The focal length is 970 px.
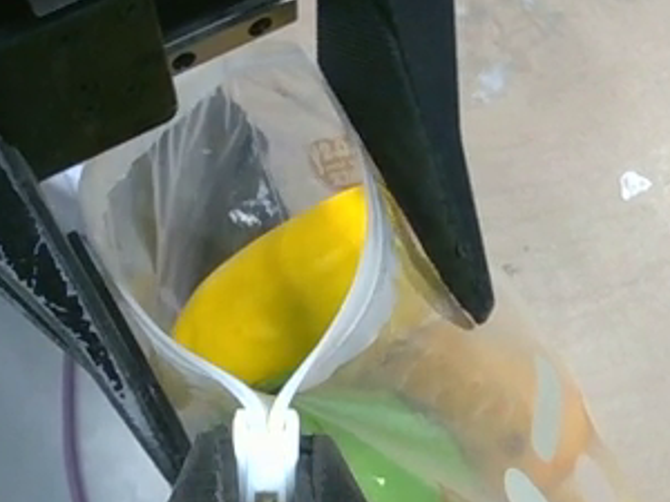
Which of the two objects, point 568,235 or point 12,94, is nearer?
point 12,94

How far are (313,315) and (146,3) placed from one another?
0.229 feet

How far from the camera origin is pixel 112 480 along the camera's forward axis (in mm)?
552

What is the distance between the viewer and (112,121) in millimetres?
207

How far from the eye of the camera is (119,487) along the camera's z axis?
0.550 m

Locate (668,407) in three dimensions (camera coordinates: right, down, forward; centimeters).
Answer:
(17.2, 8.1, 50.9)

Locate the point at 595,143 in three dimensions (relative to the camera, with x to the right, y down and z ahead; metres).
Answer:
(0.150, -0.062, 0.576)

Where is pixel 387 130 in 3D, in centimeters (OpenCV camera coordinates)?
(1.0, -2.4, 19.4)

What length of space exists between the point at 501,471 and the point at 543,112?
0.424 m

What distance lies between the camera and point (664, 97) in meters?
0.578

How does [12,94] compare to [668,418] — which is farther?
[668,418]

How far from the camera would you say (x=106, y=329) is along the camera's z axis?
0.582 feet

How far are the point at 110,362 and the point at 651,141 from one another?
1.499ft

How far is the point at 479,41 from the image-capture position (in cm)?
62.2

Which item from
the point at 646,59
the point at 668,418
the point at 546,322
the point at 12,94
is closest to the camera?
the point at 12,94

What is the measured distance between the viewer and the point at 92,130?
20.6 centimetres

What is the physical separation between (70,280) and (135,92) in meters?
0.050

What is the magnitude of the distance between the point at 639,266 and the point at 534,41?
0.529 feet

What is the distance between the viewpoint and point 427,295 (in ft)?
0.635

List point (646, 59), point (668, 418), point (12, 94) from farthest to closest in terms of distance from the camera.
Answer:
point (646, 59) → point (668, 418) → point (12, 94)

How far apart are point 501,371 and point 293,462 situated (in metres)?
0.090

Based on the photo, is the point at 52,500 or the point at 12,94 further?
the point at 52,500

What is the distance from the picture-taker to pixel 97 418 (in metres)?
0.573
